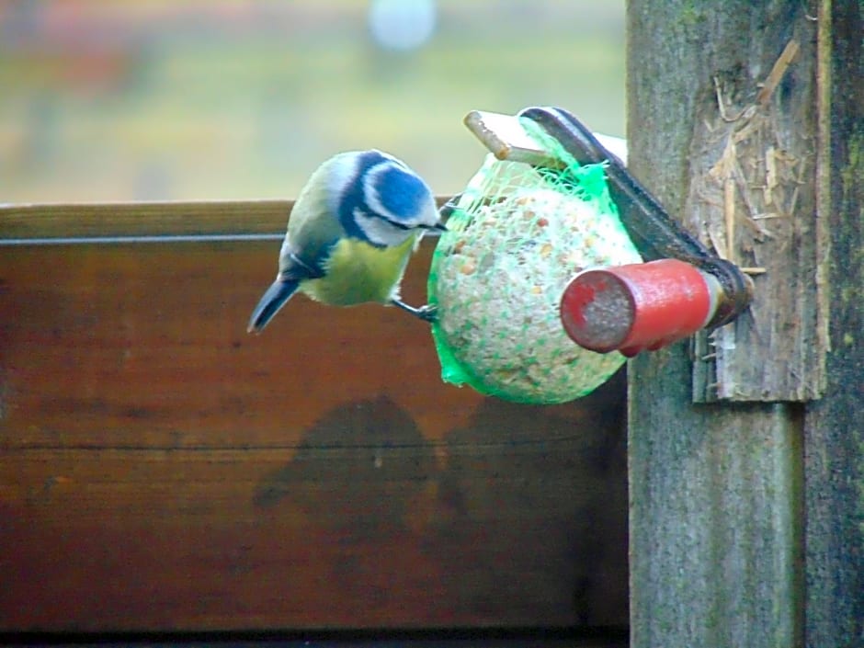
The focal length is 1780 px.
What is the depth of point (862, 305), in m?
0.475
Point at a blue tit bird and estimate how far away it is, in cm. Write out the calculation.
Location: (352, 234)
Endpoints: (258, 332), (413, 172)
Size in pixels = sqrt((413 - 258)^2 + (332 - 172)^2) = 223 px
Real size ≈ 8.0 cm
Depth = focal length * real size / size in pixels = 1780 * 8.0 / 223 = 63.9 cm
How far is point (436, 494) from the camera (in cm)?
54.5
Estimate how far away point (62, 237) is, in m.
0.558
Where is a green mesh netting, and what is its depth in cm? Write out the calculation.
Location: (522, 278)
Endpoints: (500, 396), (550, 140)
Size in pixels = sqrt((550 - 500)^2 + (396 - 140)^2) = 261 px
Real size ≈ 7.3 cm
Depth = focal length * real size / size in pixels = 1780 * 7.3 / 261 = 49.8 cm
